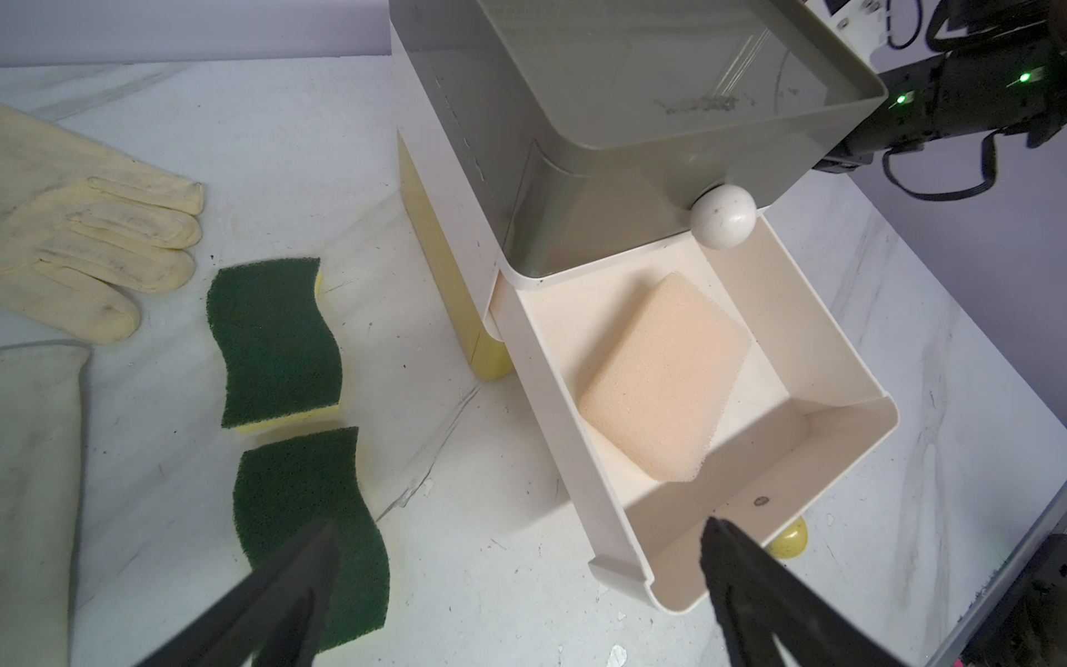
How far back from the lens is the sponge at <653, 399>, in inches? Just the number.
8.8

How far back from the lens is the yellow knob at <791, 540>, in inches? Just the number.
8.0

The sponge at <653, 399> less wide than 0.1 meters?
Yes.

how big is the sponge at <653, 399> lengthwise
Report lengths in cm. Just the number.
11.4

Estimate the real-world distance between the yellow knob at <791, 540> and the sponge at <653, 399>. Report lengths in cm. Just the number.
9.8

